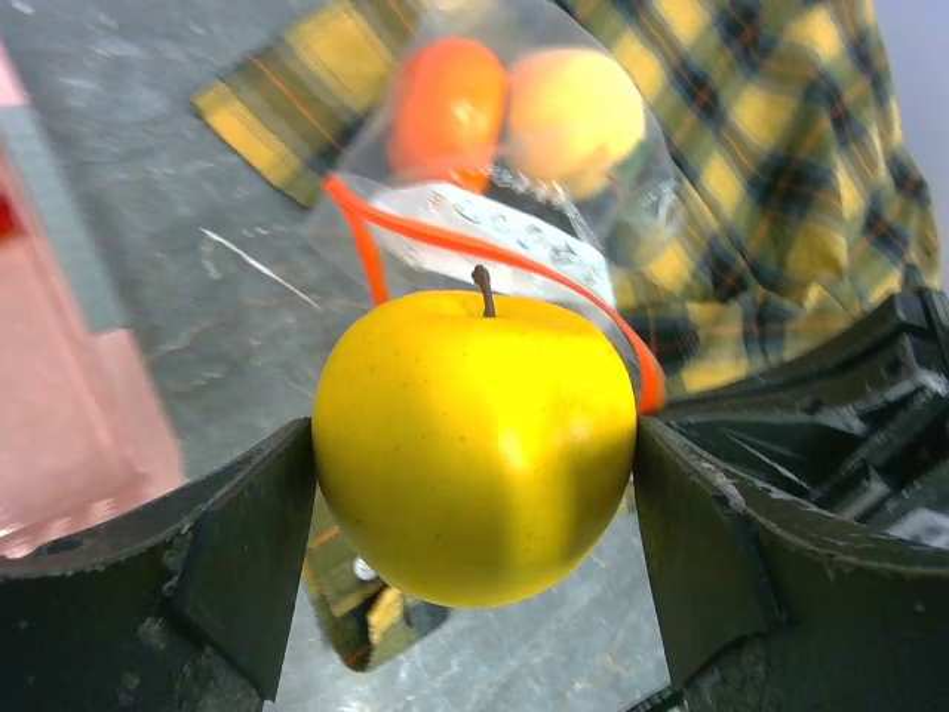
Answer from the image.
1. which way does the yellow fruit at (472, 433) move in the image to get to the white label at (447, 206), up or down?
up
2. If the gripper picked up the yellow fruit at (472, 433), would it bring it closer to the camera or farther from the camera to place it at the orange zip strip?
farther
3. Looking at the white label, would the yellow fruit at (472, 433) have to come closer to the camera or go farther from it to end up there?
farther
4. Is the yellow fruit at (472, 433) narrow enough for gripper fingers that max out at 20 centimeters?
yep
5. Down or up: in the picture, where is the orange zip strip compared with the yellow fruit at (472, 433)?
up
